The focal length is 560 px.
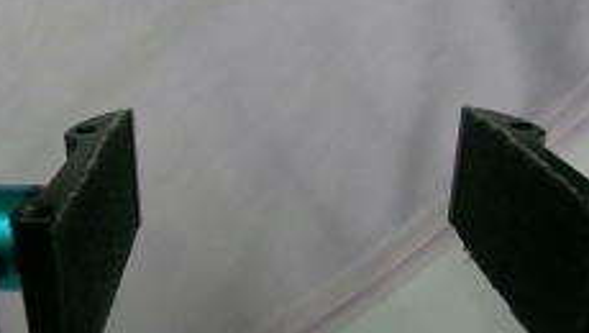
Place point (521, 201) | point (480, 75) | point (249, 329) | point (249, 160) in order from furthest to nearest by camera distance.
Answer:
point (480, 75) → point (249, 160) → point (249, 329) → point (521, 201)

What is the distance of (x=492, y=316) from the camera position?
15.4cm

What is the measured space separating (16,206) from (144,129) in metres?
0.10

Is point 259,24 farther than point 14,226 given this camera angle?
Yes

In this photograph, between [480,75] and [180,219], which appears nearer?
[180,219]

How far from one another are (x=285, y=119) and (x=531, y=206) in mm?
98

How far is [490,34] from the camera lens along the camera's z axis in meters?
0.20

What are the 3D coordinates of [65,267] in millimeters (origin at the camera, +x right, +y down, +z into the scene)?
(-29, 13, 69)

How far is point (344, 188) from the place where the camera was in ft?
0.54

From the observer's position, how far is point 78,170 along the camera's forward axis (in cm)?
7.9

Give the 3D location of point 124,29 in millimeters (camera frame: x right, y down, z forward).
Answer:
(-60, -48, 187)

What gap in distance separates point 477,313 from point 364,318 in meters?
0.03

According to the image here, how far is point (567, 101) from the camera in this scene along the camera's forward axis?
187mm

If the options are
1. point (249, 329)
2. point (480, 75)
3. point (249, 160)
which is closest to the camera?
point (249, 329)

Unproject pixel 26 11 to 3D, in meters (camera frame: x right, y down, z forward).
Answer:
(-0.097, -0.056, 0.189)

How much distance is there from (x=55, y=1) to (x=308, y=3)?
9.2 centimetres

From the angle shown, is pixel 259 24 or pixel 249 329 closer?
pixel 249 329

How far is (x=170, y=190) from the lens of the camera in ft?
0.53

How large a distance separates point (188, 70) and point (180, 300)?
0.247 ft

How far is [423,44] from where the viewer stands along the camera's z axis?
0.19 meters

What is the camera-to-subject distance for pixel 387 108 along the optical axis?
0.18 metres

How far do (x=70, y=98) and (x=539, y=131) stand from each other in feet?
0.45

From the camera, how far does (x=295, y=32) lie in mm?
190
